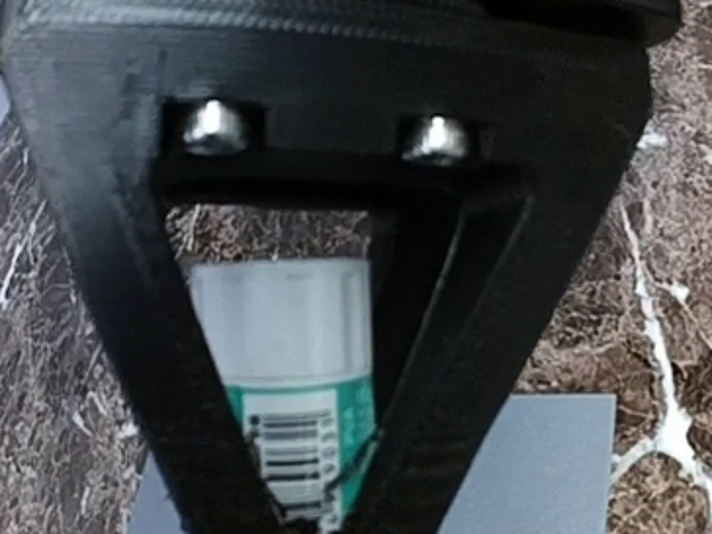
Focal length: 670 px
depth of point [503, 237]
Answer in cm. Around 6.8 cm.
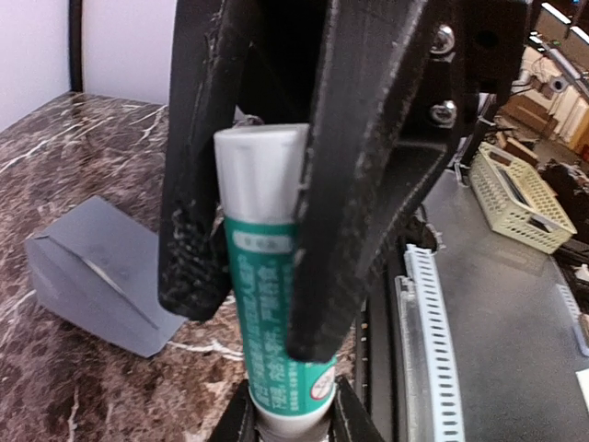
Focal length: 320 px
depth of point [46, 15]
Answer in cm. Around 46.8 cm.
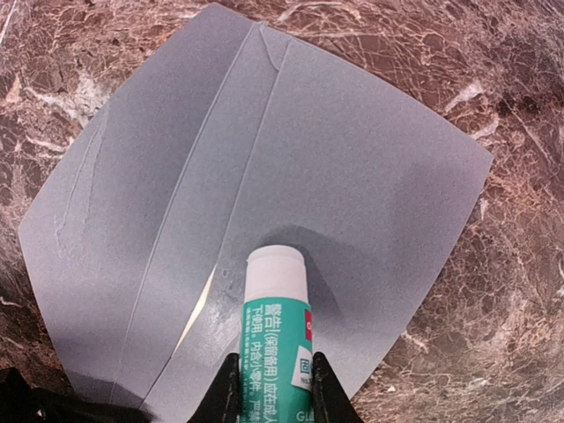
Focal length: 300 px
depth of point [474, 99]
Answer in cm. Around 10.0 cm.
